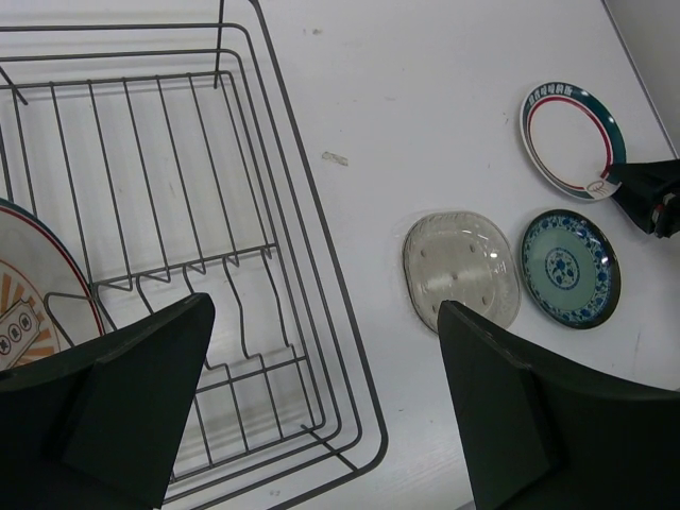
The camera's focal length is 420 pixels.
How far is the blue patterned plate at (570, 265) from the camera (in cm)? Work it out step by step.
True size ≈ 15.1 cm
Edges: (547, 211), (593, 327)
Size in pixels = √((593 - 547)² + (327 - 211)²) = 125 px
Distance = focal length × true size / size in pixels = 420 × 15.1 / 125 = 50.7 cm
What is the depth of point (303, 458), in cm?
38.1
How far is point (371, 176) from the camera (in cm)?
47.4
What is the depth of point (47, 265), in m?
0.275
